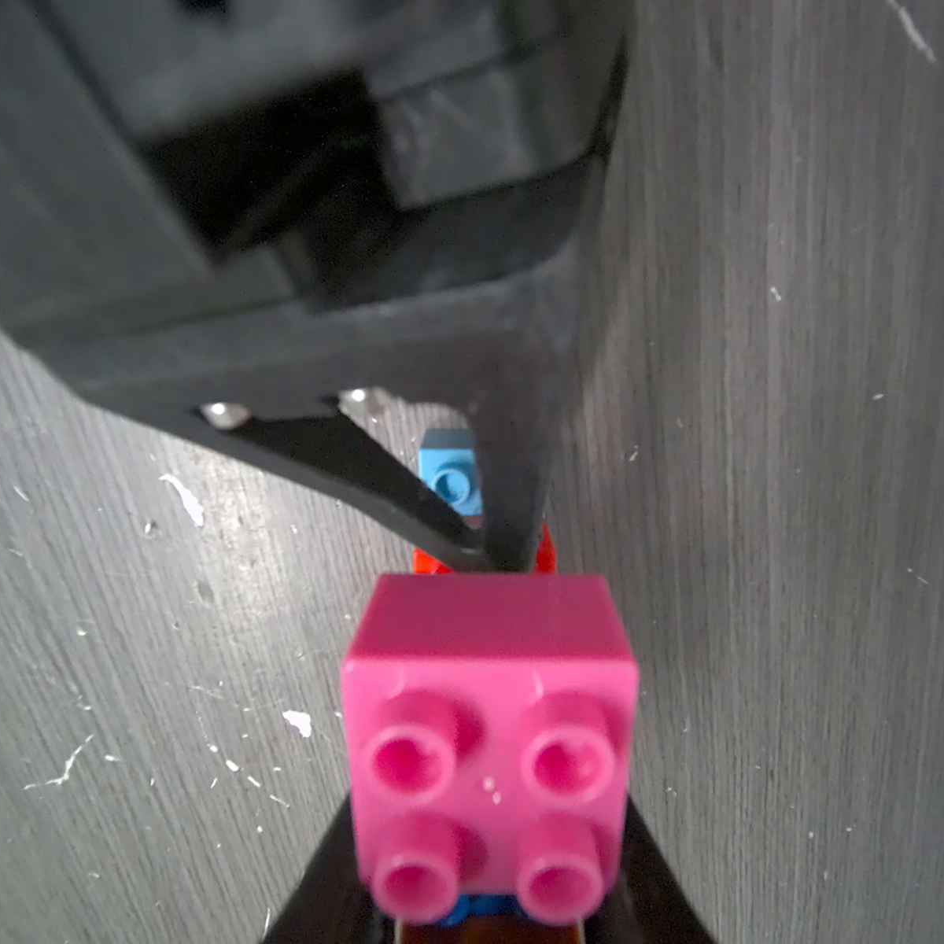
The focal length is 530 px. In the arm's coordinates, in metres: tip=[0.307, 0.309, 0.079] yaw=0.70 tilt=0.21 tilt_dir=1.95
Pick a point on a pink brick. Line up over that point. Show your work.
Pink brick: at (490, 676)
Going straight down, the gripper lands at: (498, 594)
Offset right in the image ≈ -0.005 m
Offset up in the image ≈ 0.039 m, ignoring height (the point only appears below the landing spot because of the viewpoint)
Image right, in the arm's axes = (cos(yaw), sin(yaw)) = (cos(0.70), sin(0.70)) = (0.765, 0.644)
Image up, in the arm's axes = (-sin(yaw), cos(yaw)) = (-0.644, 0.765)
Move = offset right · image right + offset up · image up = -0.005 · (0.765, 0.644) + 0.039 · (-0.644, 0.765) = (-0.029, 0.027) m
New position = tip + move = (0.307, 0.309) + (-0.029, 0.027) = (0.278, 0.336) m
Distance to move = √((-0.029)² + 0.027²) = 0.040 m
Lined up before the move (within 0.02 m)? 0.040 ≥ 0.02, so no
